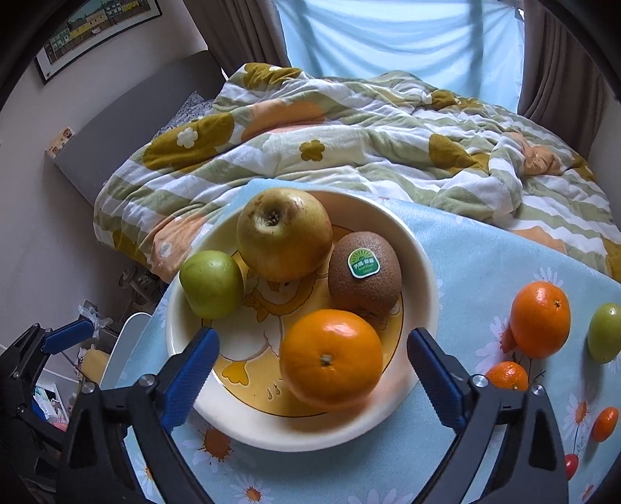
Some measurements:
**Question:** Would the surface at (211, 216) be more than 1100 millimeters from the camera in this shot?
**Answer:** No.

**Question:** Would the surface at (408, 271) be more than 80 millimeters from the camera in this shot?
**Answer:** Yes.

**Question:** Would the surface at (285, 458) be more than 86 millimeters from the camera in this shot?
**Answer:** Yes.

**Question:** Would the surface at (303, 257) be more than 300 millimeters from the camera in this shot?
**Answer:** No.

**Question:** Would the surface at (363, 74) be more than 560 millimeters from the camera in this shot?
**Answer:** Yes.

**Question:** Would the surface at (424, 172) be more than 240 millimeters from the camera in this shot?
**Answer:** Yes.

